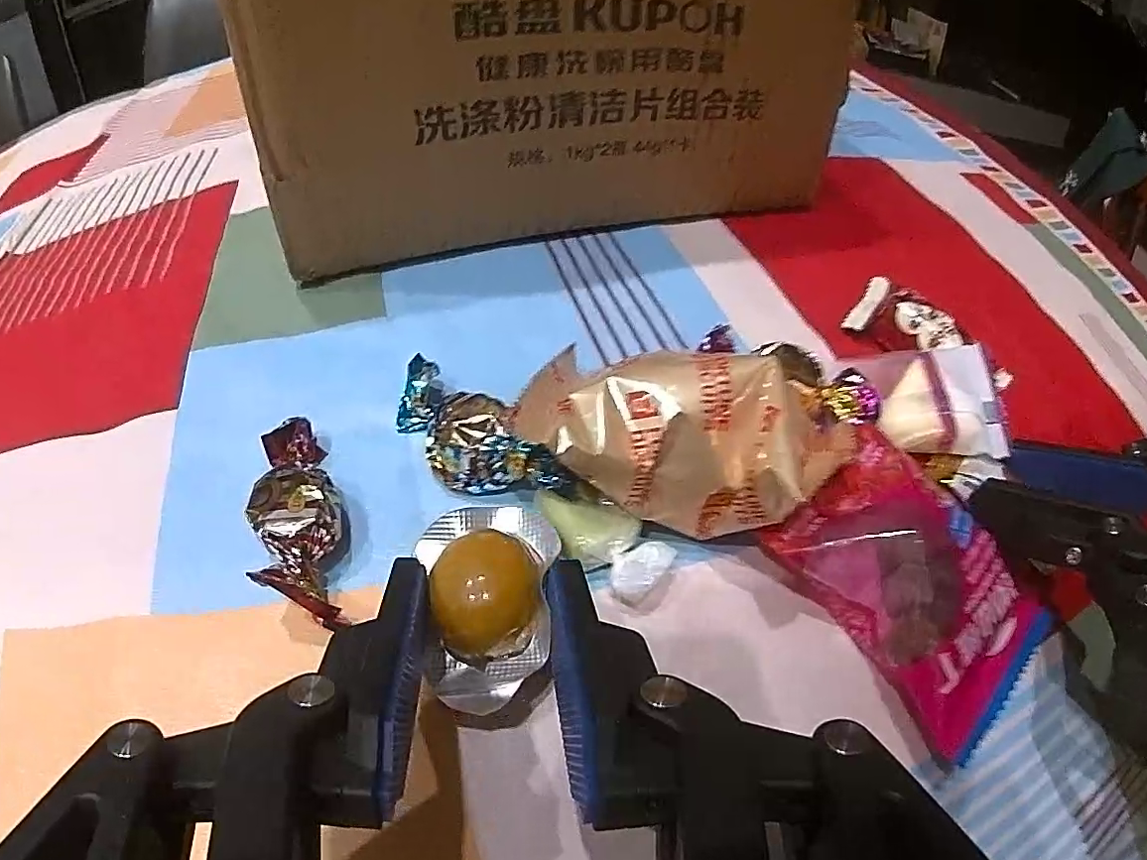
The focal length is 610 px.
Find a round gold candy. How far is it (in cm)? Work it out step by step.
Pixel: (484, 574)
Edge pixels: (484, 529), (484, 657)
Span in pixels = 657 − 529 = 128 px
Physical span ≈ 2.6 cm
Depth = focal length × physical span ÷ span in pixels = 610 × 2.6 ÷ 128 = 12.4 cm
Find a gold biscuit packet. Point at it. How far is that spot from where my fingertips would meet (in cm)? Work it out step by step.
Where the fingertips would meet: pixel (484, 582), depth ≈ 13.1 cm
Gold biscuit packet: pixel (704, 444), depth ≈ 12.0 cm
Forward = object depth − fingertip depth = 12.0 − 13.1 = -1.1 cm
Right of the fingertips ≈ 4.5 cm
Down from the fingertips ≈ -3.0 cm
Total distance = √(forward² + right² + down²) = √((-1.1)² + 4.5² + (-3.0)²) = 5.5 cm
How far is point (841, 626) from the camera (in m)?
0.12
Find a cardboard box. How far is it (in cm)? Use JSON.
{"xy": [479, 42], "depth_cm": 16.1}
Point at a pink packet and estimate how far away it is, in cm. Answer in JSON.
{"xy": [926, 592], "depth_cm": 10.6}
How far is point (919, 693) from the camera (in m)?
0.10
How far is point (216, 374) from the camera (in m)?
0.19
